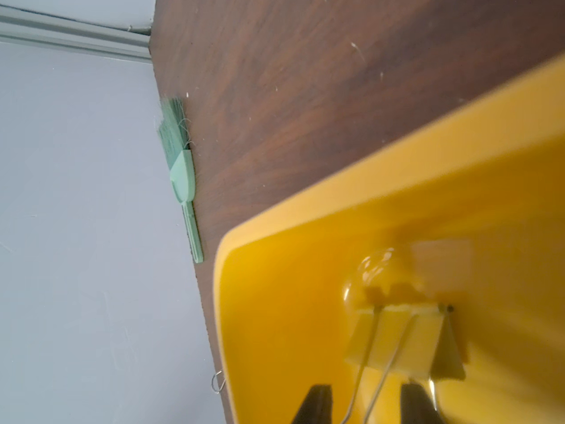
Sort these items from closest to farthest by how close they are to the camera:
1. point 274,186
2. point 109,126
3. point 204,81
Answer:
point 274,186
point 204,81
point 109,126

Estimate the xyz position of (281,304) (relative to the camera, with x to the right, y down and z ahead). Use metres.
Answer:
(0.001, 0.039, 0.136)

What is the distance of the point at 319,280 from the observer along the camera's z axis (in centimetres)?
14.0

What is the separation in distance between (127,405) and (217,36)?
19.21 inches

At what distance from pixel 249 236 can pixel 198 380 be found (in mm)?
501

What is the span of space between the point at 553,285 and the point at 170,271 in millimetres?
534

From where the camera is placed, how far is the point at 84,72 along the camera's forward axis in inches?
20.94

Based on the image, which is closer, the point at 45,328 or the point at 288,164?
the point at 288,164

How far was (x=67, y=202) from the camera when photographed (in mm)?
504

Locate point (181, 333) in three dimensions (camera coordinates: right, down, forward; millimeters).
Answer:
(-156, 186, 528)

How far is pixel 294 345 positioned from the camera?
138mm

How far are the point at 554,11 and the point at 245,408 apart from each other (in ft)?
0.538

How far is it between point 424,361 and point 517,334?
3.2 centimetres

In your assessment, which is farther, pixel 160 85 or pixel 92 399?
pixel 160 85

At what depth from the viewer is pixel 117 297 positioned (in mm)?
509

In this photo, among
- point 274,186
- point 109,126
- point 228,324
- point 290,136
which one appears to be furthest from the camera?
point 109,126

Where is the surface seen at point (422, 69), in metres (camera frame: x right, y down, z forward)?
(0.051, -0.048, 0.103)

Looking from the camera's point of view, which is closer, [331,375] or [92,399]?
[331,375]

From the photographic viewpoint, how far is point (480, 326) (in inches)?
3.44

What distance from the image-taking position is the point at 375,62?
123mm

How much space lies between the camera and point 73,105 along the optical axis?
0.521 metres

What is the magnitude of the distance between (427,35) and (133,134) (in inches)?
20.70

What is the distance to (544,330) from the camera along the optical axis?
0.070 meters
